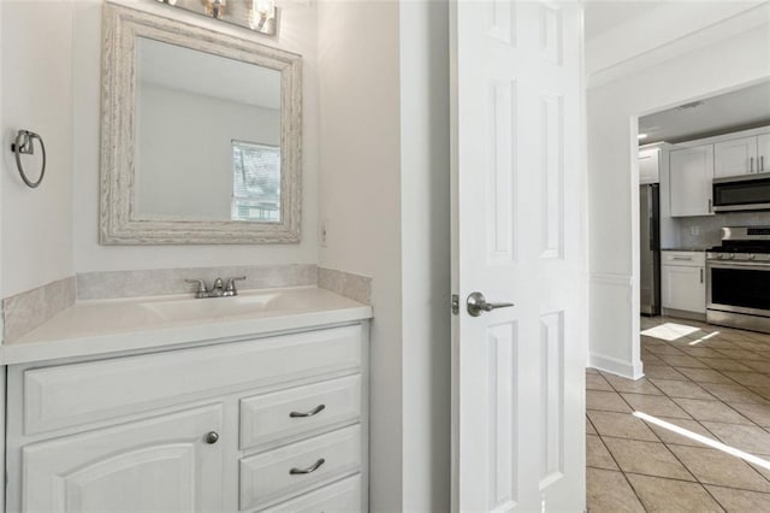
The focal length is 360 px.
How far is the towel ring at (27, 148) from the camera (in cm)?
90.0
